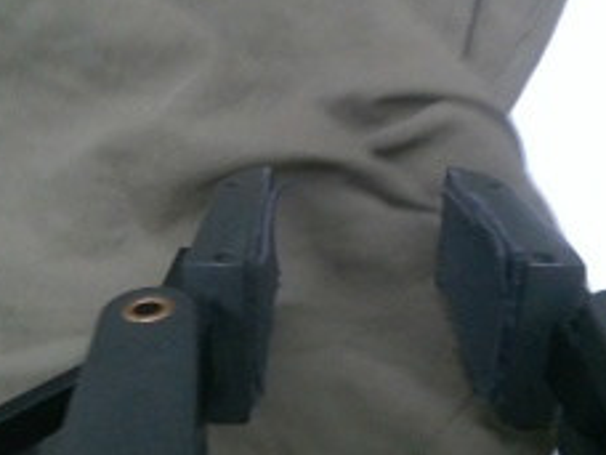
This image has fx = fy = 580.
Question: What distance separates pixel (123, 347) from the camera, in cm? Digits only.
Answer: 6.5

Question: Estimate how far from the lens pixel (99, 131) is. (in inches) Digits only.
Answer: 5.6

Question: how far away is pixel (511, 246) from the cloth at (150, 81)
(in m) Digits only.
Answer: 0.103

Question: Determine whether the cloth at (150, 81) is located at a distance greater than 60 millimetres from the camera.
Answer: yes

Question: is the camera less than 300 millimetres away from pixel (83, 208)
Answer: yes

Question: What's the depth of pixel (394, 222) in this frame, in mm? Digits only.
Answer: 127

